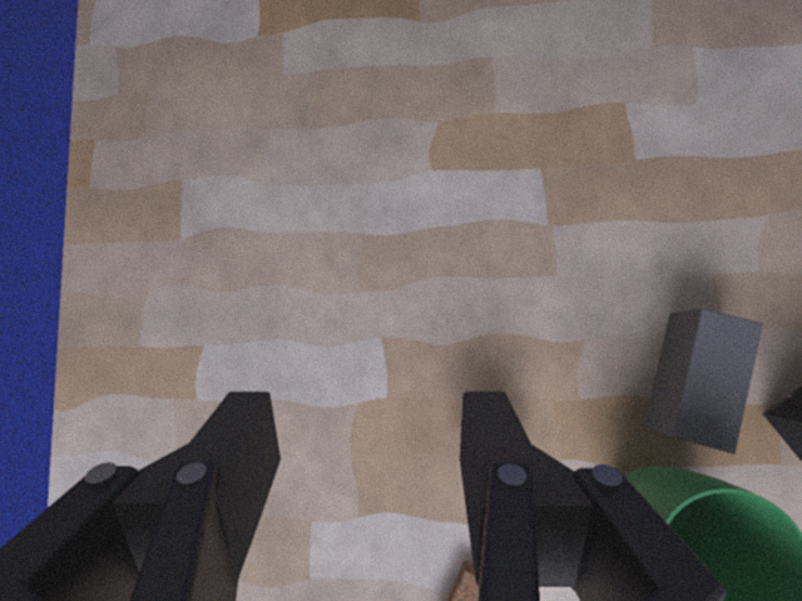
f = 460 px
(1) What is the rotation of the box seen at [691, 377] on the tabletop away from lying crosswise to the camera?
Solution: 75°
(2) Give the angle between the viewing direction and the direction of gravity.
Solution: 8°
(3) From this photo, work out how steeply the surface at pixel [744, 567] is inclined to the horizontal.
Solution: 84°
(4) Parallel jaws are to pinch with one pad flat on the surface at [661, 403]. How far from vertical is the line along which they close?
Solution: 90°
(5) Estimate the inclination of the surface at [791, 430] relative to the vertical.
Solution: 0°
